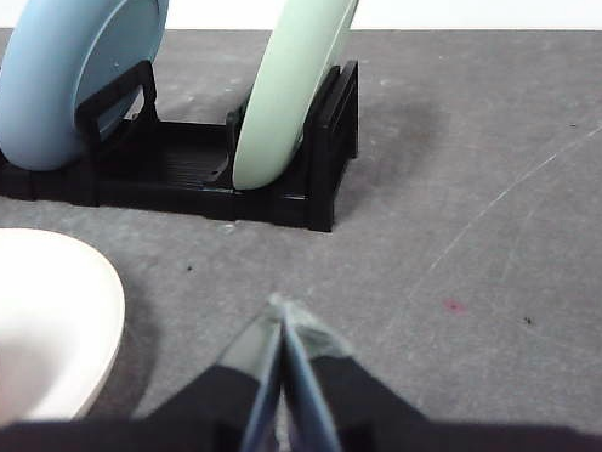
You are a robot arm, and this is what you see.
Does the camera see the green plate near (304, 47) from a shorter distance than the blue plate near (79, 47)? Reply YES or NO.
YES

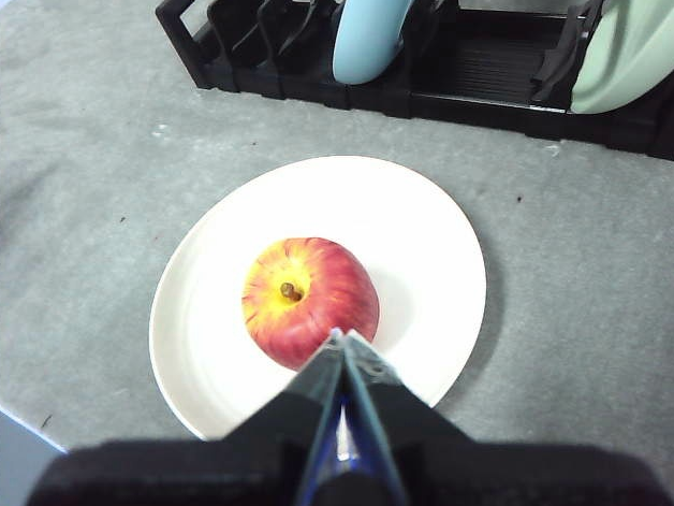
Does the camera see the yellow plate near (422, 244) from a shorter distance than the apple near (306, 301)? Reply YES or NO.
NO

